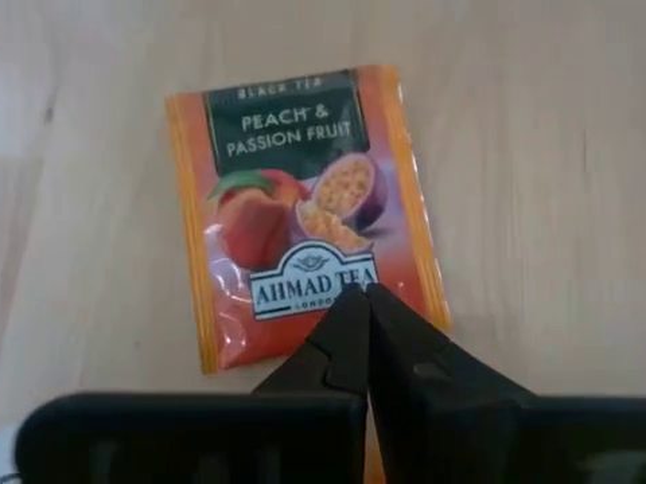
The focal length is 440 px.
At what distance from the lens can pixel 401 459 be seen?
7.3cm

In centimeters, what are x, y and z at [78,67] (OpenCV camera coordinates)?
(-7.9, -5.6, 14.1)

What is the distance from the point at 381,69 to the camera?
0.127 m

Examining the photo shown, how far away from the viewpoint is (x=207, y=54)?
138 millimetres

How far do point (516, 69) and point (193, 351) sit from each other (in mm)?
122

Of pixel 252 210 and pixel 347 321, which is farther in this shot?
pixel 252 210

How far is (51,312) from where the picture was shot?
12.2cm

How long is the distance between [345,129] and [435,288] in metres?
0.050

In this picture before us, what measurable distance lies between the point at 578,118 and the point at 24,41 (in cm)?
17.6

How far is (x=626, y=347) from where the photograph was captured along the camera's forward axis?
10.8 cm

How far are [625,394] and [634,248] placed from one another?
3.7cm

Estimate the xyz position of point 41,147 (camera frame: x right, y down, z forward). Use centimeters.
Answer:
(-8.7, -2.9, 13.5)

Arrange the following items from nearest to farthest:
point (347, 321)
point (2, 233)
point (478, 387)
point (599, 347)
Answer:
point (478, 387) → point (347, 321) → point (599, 347) → point (2, 233)

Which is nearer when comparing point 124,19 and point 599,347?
point 599,347

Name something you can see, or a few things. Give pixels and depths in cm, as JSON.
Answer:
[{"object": "brand name", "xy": [298, 291], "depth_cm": 11.3}, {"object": "peach-and-orange tea sachet", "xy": [298, 202], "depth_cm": 11.8}]

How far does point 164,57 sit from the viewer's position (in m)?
0.139

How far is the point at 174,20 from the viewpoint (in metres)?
0.142

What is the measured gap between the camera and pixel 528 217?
0.386ft
